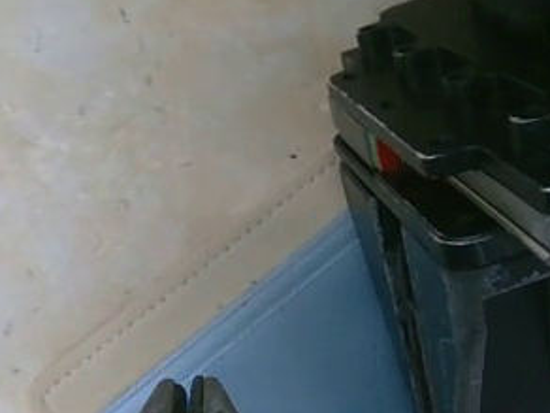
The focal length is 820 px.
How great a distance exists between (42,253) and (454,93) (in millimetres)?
100

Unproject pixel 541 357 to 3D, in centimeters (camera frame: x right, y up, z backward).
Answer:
(4.4, -2.5, -13.8)

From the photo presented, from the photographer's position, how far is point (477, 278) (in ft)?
0.387

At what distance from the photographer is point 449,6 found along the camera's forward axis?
15.2 cm

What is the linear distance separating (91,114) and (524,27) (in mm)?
94

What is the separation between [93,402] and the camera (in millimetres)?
179

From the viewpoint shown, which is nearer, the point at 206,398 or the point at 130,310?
the point at 206,398

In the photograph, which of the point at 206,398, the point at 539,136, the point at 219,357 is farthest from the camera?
the point at 219,357

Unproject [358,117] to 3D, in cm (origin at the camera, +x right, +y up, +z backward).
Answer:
(1.4, 1.5, -14.4)

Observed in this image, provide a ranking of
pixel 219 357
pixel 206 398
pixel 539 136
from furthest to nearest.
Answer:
1. pixel 219 357
2. pixel 206 398
3. pixel 539 136

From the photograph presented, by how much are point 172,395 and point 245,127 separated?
74mm

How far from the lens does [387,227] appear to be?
0.156 metres

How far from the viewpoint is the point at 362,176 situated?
5.98 inches

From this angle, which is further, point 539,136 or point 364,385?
point 364,385

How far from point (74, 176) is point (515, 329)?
9.9 centimetres

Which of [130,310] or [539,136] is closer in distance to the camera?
[539,136]

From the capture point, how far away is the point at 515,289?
0.129 meters

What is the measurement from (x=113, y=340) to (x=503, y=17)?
105mm

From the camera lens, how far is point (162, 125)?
183mm

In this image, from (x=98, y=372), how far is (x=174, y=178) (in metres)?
0.047

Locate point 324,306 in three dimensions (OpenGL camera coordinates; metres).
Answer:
(0.010, -0.022, -0.177)

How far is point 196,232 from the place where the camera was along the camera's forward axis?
18.3 cm

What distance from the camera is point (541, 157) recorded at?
0.347 feet
